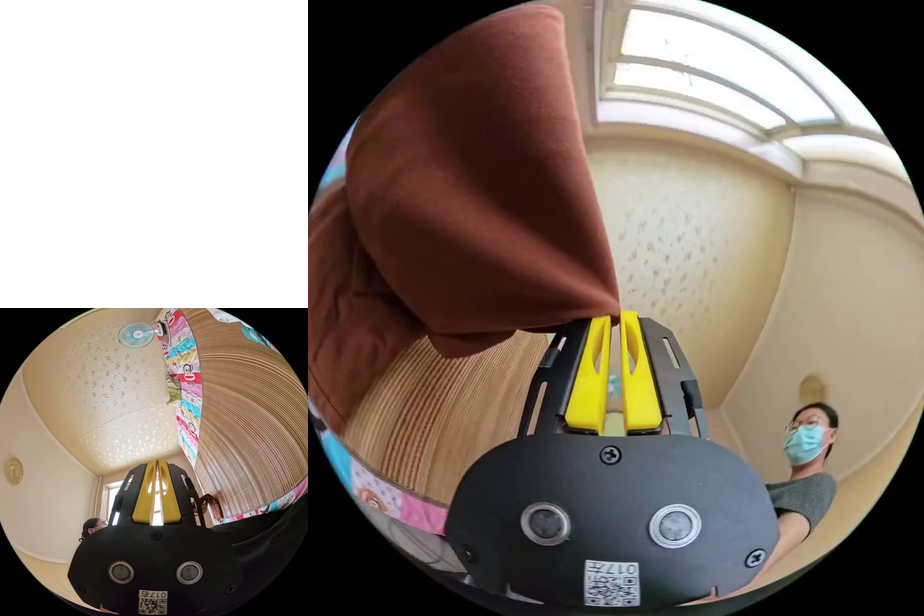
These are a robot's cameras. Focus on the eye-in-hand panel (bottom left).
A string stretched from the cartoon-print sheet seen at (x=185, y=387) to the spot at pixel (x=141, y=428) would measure 81 centimeters.
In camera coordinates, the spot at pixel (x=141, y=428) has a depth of 127 centimeters.
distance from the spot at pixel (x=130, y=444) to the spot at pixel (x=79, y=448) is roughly 101 centimeters
